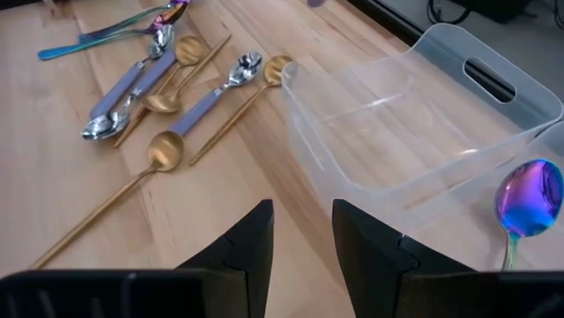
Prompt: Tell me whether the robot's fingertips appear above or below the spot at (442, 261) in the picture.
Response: The robot's fingertips appear above the spot at (442, 261) in the picture.

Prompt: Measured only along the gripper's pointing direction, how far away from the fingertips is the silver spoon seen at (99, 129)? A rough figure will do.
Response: Around 18 centimetres to go.

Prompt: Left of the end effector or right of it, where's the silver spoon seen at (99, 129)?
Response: From what I can see, left.

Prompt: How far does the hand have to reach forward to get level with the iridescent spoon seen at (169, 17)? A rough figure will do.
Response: 35 centimetres along the approach axis.

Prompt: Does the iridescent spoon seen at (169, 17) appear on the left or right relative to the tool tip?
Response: Hmm, left.

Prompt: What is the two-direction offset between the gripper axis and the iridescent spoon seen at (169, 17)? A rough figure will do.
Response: Go 17 centimetres left and 10 centimetres up.

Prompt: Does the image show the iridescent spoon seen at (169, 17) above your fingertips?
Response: Yes.

